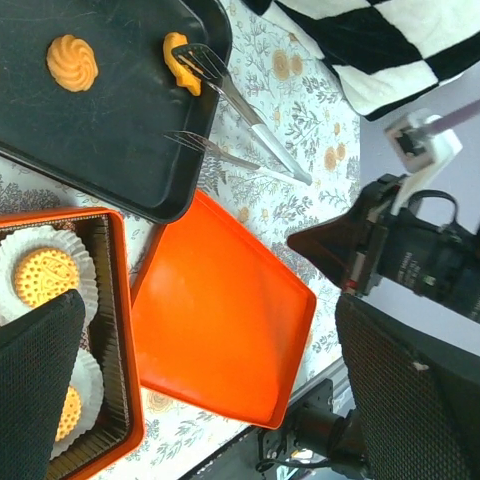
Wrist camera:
Compared to the lid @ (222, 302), is the black tray @ (83, 137) down or up on screen? -> up
In the wrist camera image, does the black tray @ (83, 137) need to be moved right or left to be at the lid? -> right
Assess: does a 40 centimetres forward motion of the gripper take the fingertips past the lid? Return a boolean. -> true
